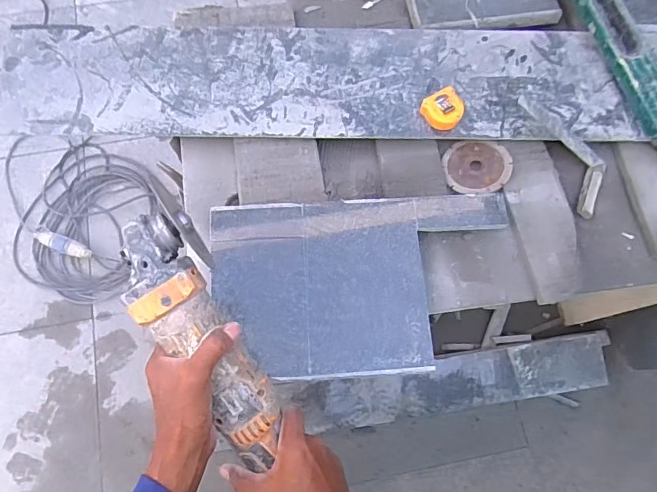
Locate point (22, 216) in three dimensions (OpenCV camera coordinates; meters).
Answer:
(-0.985, -0.094, 1.455)

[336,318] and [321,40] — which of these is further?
[321,40]

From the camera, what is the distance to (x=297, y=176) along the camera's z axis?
72.1cm

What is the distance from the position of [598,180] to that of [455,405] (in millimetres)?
804

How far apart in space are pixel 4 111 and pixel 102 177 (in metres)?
0.839

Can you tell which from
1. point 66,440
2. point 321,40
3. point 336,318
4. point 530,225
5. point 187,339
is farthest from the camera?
point 66,440

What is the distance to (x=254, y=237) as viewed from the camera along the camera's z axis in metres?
0.665

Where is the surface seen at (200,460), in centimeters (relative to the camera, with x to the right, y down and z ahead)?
(-11.3, 19.0, 40.1)

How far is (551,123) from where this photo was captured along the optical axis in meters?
0.714

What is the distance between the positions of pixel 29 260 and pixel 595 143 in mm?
1522

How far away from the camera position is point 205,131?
2.363ft

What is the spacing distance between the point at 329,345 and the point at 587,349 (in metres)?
1.051

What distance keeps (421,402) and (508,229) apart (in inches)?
29.91

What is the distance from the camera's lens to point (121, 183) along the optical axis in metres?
1.507

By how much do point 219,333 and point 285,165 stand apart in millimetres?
369

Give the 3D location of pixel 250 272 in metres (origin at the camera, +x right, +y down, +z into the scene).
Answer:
(-0.112, 0.038, 0.649)

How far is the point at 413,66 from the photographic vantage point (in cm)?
77.1

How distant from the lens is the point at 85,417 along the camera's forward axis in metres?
1.307

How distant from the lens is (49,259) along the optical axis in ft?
4.601

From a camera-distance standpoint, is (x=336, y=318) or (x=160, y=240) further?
(x=336, y=318)

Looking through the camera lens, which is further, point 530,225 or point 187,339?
point 530,225

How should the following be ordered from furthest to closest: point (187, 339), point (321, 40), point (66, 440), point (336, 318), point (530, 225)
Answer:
point (66, 440)
point (321, 40)
point (530, 225)
point (336, 318)
point (187, 339)

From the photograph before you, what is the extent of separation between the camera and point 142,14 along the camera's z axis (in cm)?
175.8
